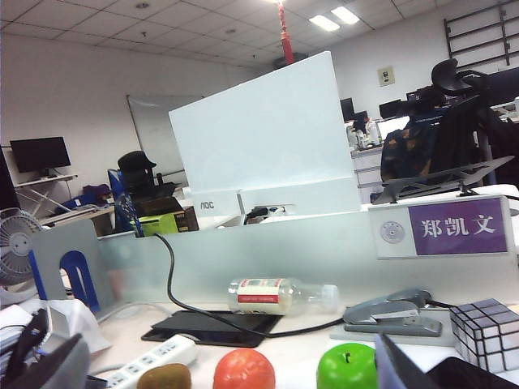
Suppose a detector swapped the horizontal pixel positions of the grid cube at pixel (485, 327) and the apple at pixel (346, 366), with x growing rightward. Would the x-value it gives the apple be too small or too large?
too large

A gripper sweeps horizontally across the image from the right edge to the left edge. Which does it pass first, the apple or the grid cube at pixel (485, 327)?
the grid cube

